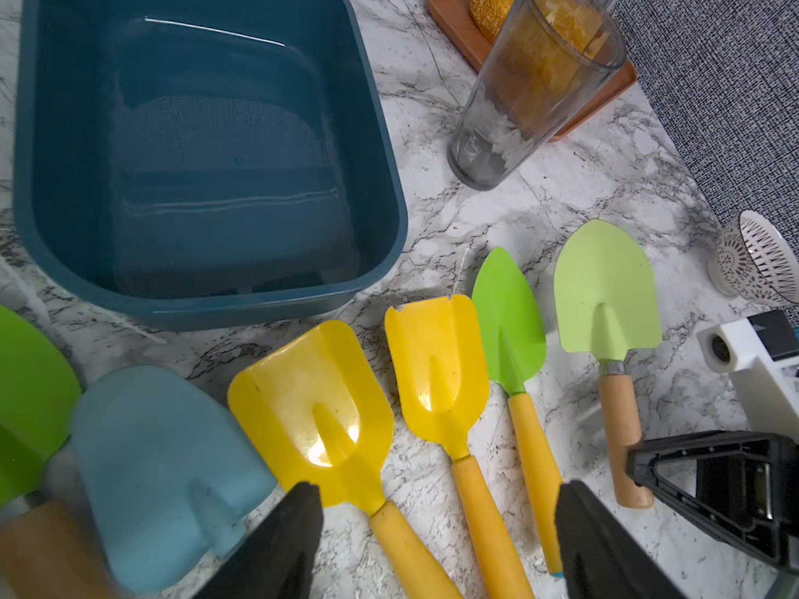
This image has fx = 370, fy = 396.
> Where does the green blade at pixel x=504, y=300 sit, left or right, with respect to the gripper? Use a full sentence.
In this image, the green blade at pixel x=504, y=300 sits on the gripper's right.
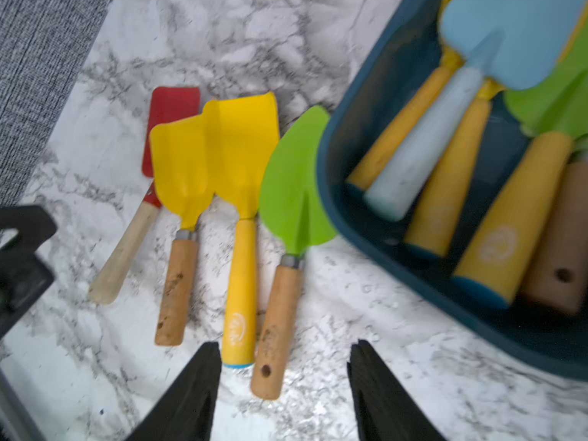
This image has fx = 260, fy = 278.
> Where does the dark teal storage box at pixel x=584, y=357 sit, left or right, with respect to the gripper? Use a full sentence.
In this image, the dark teal storage box at pixel x=584, y=357 sits on the gripper's right.
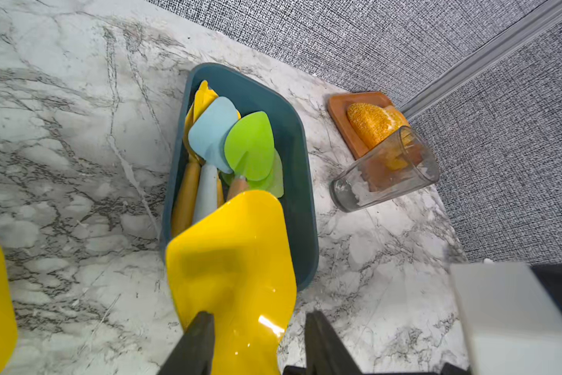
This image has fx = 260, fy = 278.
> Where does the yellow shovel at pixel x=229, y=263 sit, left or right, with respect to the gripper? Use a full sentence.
In this image, the yellow shovel at pixel x=229, y=263 sits on the gripper's left.
